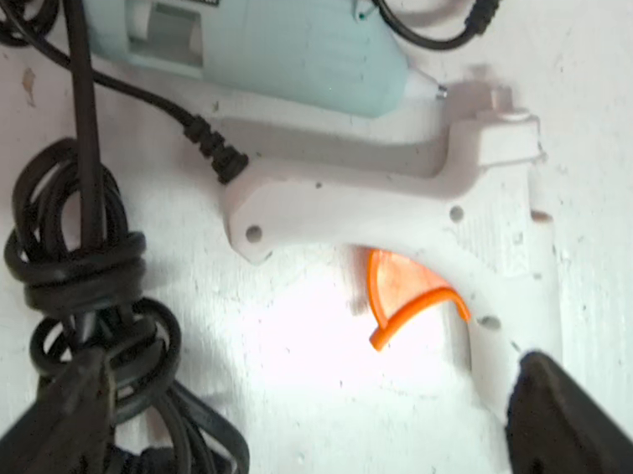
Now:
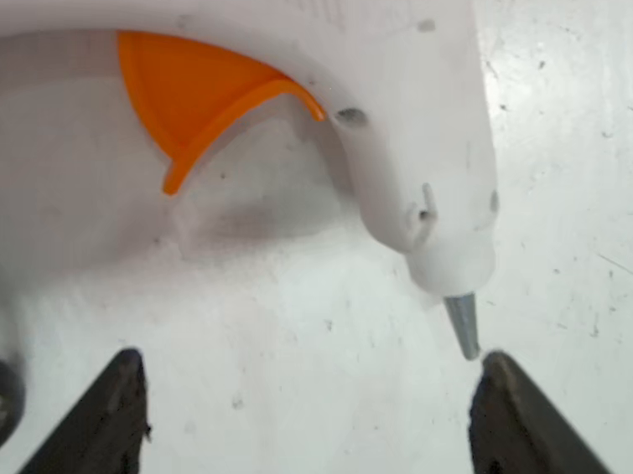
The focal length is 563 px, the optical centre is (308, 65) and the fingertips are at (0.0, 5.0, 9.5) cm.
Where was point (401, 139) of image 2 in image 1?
[515, 341]
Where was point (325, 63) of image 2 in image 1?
[483, 288]
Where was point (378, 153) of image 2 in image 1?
[501, 348]
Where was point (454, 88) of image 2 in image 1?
[547, 316]
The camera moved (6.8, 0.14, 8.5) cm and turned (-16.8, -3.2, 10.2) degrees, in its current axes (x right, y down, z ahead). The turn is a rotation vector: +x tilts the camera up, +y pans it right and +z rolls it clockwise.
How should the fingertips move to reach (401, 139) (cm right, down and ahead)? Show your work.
Match in image 1: (515, 341)
Lens distortion: small
Without the rotation = (515, 341) rotated by (16.8, 3.2, -10.2) degrees = (562, 122)
Parallax in x = 562 − 401 = 161 px
Pixels from centre = 562 − 308 = 254 px
Depth = (focal length × move right − pixels from centre × move ahead) / parallax = (563 × 6.8 − 254 × 8.5) / 161 = (3828.4 − 2159) / 161 = 1669.4 / 161 = 10.4 cm
Right of the camera = (x − centre x) × depth / focal length = (401 − 308) × 10.4 / 563 = 1.7 cm
Down from the camera = (y − centre y) × depth / focal length = (139 − 65) × 10.4 / 563 = 1.4 cm
Offset = (right, down, depth) − fingertips = (1.7, 1.4, 10.4) − (0.0, 5.0, 9.5) = (1.7, -3.6, 0.9) cm
Between the fingers? no
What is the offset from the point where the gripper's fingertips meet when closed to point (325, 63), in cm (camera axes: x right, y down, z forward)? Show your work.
Match in image 1: (483, 288)
Lens distortion: small
Without the rotation = (483, 288) rotated by (16.8, 3.2, -10.2) degrees = (528, 81)
Parallax in x = 528 − 325 = 203 px
Pixels from centre = 528 − 308 = 220 px
Depth = (focal length × move right − pixels from centre × move ahead) / parallax = (563 × 6.8 − 220 × 8.5) / 203 = (3828.4 − 1870) / 203 = 1958.4 / 203 = 9.6 cm
Right of the camera = (x − centre x) × depth / focal length = (325 − 308) × 9.6 / 563 = 0.3 cm
Down from the camera = (y − centre y) × depth / focal length = (63 − 65) × 9.6 / 563 = 0.0 cm
Offset = (right, down, depth) − fingertips = (0.3, 0.0, 9.6) − (0.0, 5.0, 9.5) = (0.3, -5.0, 0.1) cm
Between the fingers? no
